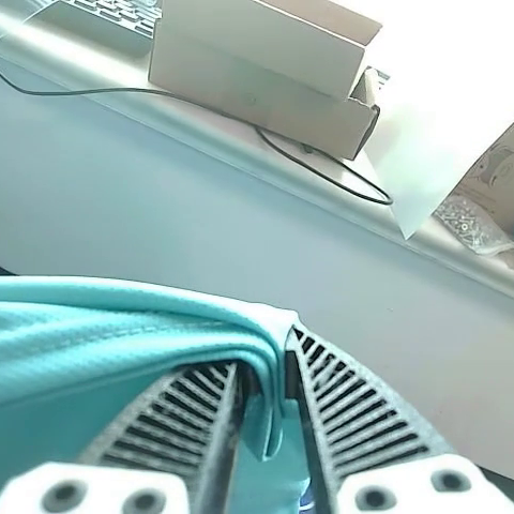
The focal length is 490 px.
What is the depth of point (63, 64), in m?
0.45
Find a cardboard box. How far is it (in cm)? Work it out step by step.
Pixel: (193, 69)
Edges: (154, 39), (374, 123)
Apparent span = sqrt((374 - 154)^2 + (123 - 39)^2) = 235 px
True span: about 21.5 cm
Distance = focal length * true span / apparent span = 490 * 21.5 / 235 = 44.8 cm
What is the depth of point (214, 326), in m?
0.13
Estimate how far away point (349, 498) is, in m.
0.07
